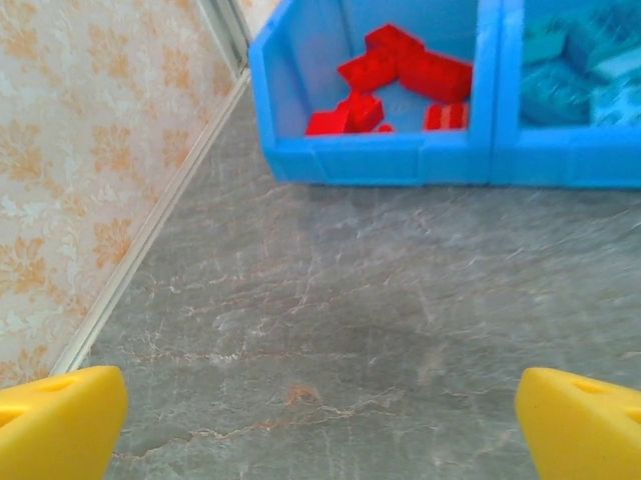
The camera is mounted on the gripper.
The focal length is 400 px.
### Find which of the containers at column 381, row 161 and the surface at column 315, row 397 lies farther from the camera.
The containers at column 381, row 161

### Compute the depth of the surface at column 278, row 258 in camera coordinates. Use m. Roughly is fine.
About 0.29 meters

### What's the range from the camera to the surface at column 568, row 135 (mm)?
About 214 millimeters

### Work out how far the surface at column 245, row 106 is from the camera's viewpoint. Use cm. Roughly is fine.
About 44 centimeters

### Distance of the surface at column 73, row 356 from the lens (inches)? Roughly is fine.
About 12 inches

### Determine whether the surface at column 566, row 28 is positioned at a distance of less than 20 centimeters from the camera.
Nope

